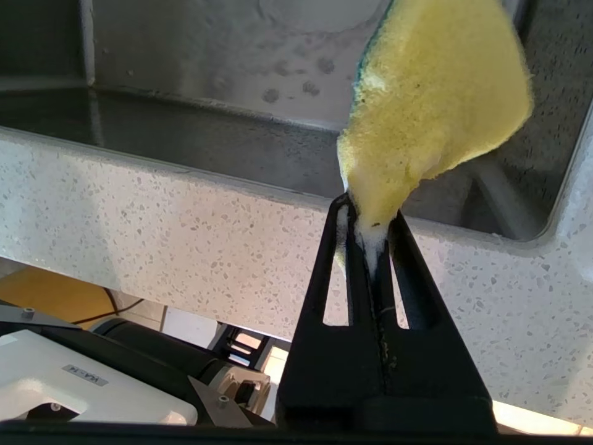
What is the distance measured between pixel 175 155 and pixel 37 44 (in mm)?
299

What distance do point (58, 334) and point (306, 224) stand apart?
316 millimetres

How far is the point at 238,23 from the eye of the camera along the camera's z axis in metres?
0.42

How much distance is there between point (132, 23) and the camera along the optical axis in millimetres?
468

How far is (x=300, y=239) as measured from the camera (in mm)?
249

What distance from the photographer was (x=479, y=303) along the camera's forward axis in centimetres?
22.4

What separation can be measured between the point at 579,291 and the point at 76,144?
33.4 centimetres

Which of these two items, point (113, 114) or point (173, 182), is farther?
point (113, 114)

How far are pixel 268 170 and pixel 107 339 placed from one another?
0.30 m

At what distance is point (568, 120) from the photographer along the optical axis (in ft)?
0.69

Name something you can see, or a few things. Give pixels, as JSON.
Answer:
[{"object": "yellow sponge", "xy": [436, 105]}]

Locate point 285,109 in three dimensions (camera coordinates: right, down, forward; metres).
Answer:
(-0.011, -0.124, 0.434)

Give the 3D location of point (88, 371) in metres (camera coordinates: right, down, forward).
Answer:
(-0.188, 0.135, 0.370)

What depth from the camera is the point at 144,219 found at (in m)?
0.28

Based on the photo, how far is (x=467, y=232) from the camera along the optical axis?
0.735 feet

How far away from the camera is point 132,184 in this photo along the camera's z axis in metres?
0.28

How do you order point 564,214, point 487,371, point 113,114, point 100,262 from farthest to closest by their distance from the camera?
point 113,114 → point 100,262 → point 487,371 → point 564,214

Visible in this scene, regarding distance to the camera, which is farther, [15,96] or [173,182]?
[15,96]
